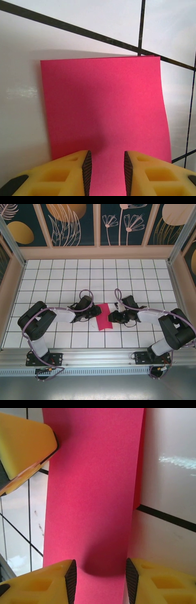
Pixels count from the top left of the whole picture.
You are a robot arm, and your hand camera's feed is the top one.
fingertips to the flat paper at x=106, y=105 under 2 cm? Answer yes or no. No.
